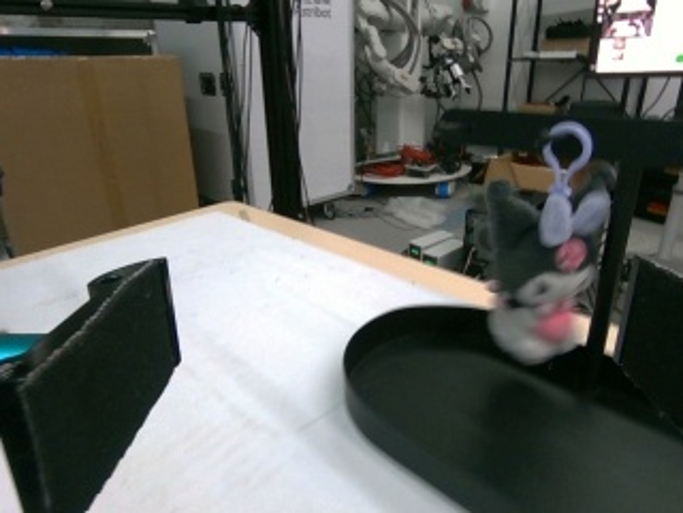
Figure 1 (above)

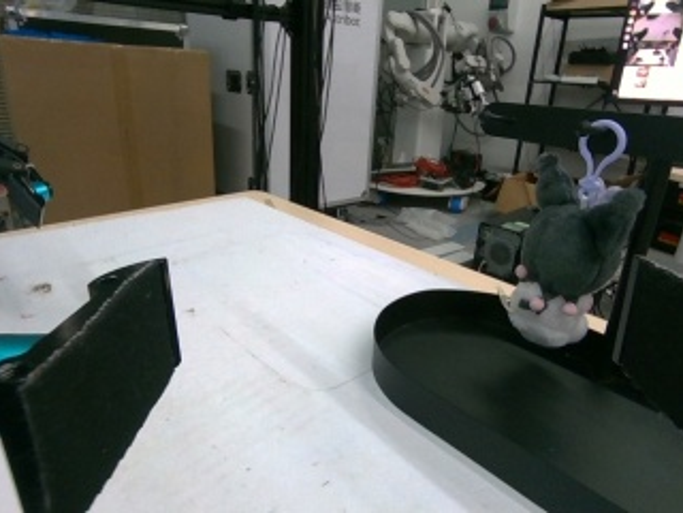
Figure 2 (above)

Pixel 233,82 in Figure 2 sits 8ft from the camera.
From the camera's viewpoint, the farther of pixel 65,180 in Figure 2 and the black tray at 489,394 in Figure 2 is pixel 65,180 in Figure 2.
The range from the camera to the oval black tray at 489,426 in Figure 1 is 1ft.
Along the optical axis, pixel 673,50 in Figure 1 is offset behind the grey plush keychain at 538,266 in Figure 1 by 3ft.
